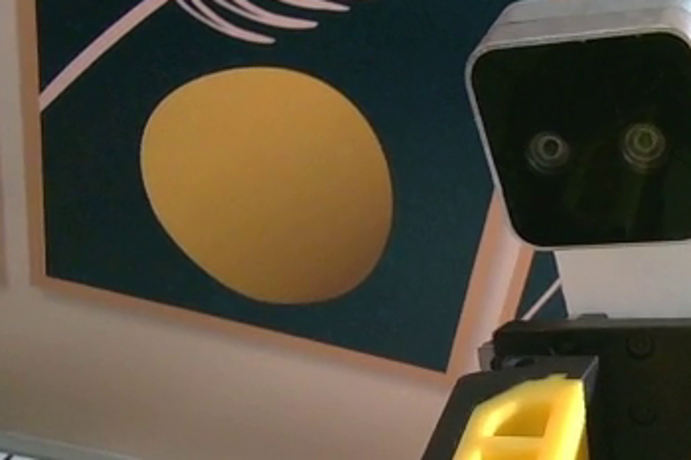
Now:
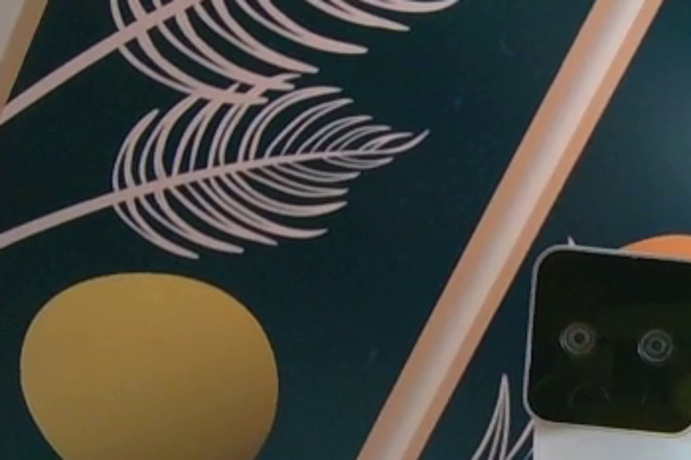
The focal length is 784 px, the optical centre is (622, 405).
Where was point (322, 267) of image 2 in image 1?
[402, 27]
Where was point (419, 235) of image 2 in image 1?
out of view
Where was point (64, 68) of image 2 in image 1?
out of view
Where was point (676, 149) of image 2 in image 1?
out of view
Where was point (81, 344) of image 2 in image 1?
[192, 159]
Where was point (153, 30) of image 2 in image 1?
out of view
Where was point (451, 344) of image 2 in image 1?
hidden
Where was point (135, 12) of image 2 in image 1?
out of view
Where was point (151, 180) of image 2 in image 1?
out of view
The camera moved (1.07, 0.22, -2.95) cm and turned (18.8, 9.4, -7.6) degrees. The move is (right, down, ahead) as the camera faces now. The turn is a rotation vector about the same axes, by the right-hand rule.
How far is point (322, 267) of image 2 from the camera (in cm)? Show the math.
Match in image 1: (402, 27)
Lens distortion: small
Corrected for the turn = (402, 27) rotated by (-18.8, -9.4, 7.6) degrees = (320, 266)
Shift in x = 320 − 322 = -2 px, too small to triangulate
Estimated depth ≈ 57.9 cm
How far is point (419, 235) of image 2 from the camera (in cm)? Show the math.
Match in image 1: out of view, so can't triangulate
Estimated depth ≈ 58.6 cm
